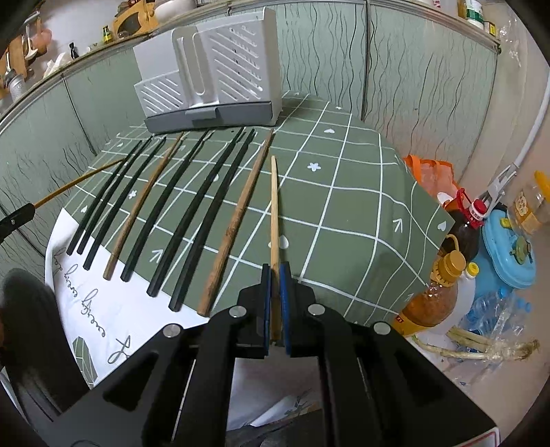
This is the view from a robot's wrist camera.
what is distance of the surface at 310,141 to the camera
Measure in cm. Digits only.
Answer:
25.4
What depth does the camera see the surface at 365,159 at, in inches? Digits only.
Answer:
8.5
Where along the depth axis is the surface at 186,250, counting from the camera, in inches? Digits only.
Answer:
6.4
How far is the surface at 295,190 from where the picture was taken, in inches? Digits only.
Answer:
7.7
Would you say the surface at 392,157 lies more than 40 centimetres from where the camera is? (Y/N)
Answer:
N.
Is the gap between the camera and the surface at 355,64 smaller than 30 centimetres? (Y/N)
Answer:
N.
